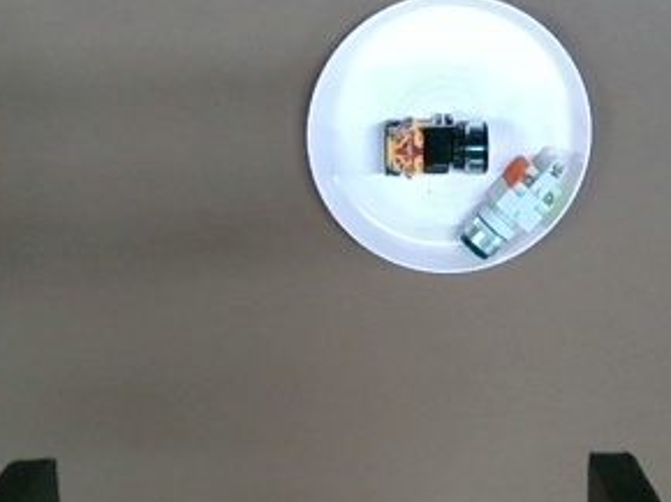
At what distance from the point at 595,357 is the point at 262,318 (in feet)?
0.771

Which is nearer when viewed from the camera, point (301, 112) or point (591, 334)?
point (301, 112)

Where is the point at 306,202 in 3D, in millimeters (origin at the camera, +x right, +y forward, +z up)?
(-19, 607, 34)

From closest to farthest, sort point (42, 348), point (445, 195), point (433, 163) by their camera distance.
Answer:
point (433, 163) < point (445, 195) < point (42, 348)

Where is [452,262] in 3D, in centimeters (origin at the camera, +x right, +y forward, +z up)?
(7.9, 60.4, -0.7)

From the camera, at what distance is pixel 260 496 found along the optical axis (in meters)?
0.674

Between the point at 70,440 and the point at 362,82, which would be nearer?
the point at 362,82

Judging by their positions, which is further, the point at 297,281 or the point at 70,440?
the point at 70,440

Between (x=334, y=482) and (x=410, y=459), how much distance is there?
0.058 meters

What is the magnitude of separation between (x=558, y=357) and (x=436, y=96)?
20.6cm

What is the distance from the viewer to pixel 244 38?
0.576m

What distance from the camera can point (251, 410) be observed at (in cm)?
65.4

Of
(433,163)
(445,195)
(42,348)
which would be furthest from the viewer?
(42,348)

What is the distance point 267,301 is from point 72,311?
13.5 cm

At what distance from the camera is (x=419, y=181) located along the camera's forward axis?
0.597 m

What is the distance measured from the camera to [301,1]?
56.7 cm

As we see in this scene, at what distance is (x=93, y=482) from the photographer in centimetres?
67.5

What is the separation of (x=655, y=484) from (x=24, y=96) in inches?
20.49

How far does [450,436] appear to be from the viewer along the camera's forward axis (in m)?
0.655

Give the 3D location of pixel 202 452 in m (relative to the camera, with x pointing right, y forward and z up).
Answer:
(-0.094, 0.665, -0.142)

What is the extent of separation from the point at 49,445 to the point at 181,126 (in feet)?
0.830

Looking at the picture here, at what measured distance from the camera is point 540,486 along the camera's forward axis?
0.664 meters

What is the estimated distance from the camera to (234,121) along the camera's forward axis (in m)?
0.593
